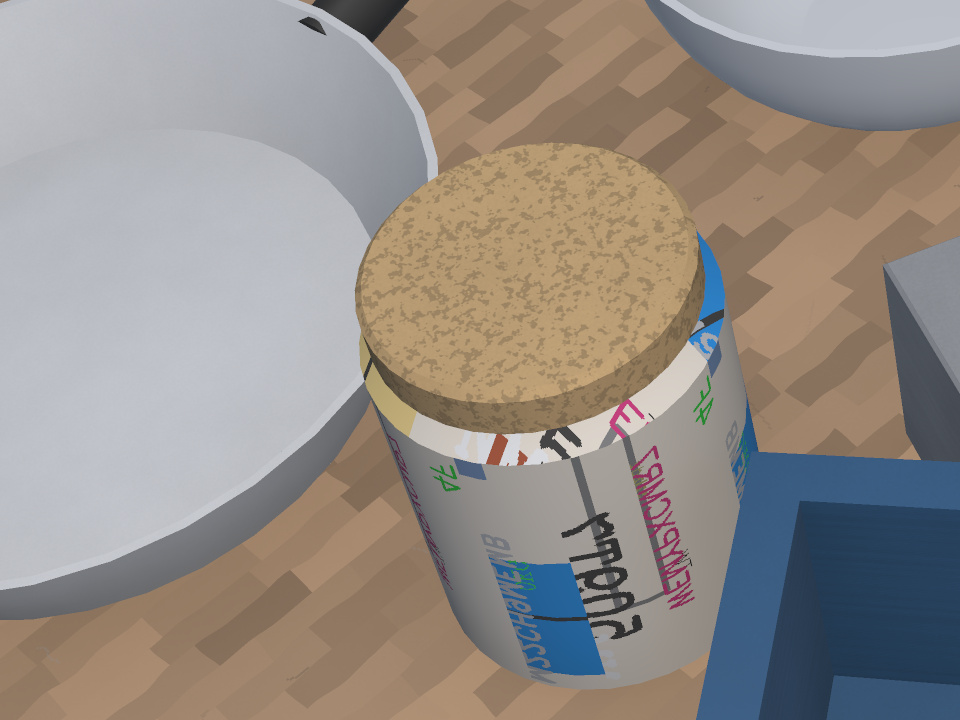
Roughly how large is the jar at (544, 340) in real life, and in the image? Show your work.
True size ~ 13.8 cm
Endpoints: (505, 149), (617, 686)
Apparent size = sqrt((617 - 505)**2 + (686 - 149)**2) = 549 px
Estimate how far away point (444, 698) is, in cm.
65.1
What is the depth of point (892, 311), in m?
0.633
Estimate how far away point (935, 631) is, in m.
0.601
